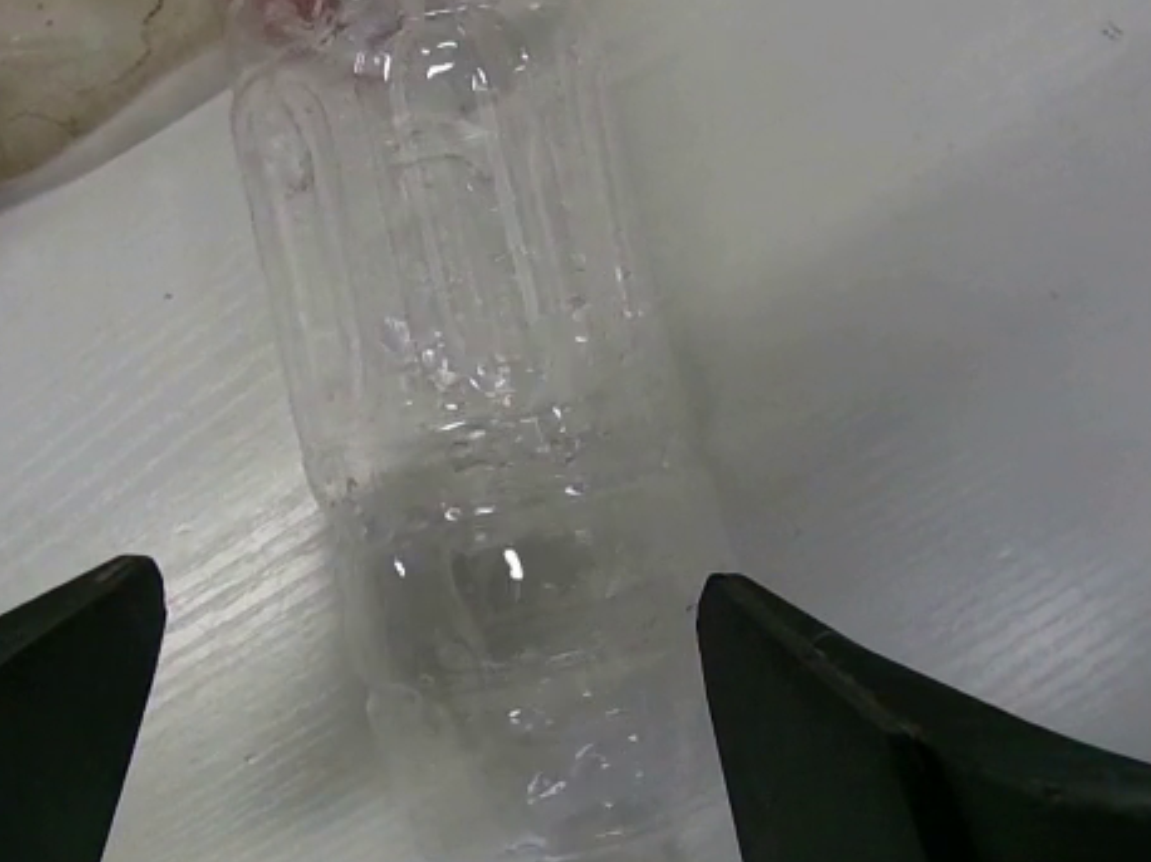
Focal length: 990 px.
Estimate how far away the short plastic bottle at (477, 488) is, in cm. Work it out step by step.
Physical size: about 7.6 cm
Opposite edges: (332, 524), (688, 438)
Size in pixels = sqrt((688 - 332)^2 + (524 - 438)^2) = 366 px
Depth = focal length * physical size / size in pixels = 990 * 7.6 / 366 = 20.6 cm
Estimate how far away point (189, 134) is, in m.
0.210
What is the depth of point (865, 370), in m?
0.198
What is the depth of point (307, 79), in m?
0.207
